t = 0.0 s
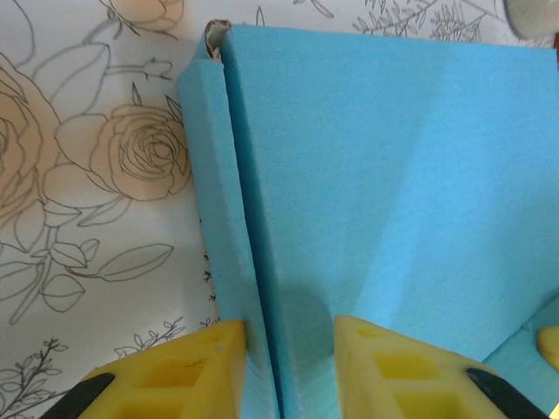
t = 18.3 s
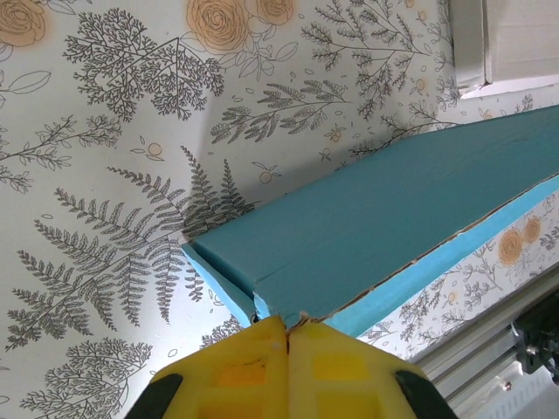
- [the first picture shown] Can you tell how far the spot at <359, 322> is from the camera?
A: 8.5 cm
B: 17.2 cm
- A
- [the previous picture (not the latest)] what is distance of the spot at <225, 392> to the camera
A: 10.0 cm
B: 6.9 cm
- B
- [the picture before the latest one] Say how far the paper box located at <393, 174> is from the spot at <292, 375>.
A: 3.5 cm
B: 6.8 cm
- B
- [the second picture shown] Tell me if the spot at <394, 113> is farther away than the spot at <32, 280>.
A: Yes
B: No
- A
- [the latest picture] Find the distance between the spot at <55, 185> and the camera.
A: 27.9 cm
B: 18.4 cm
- B
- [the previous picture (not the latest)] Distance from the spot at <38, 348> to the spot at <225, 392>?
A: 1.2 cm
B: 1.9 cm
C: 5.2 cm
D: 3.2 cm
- C
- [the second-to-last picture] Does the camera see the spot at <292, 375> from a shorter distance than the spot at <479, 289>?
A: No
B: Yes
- B
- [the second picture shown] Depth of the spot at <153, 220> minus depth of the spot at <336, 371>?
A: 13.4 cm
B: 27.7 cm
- A
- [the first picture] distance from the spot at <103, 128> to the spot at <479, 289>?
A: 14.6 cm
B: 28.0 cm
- A
